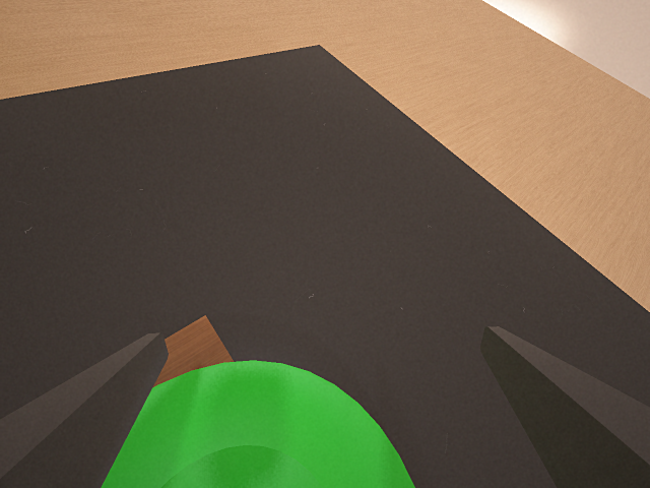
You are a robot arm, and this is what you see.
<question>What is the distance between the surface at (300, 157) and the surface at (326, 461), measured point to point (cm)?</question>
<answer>28.6</answer>
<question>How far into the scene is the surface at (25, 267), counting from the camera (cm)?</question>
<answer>20.9</answer>
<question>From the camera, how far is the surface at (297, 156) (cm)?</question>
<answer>33.3</answer>
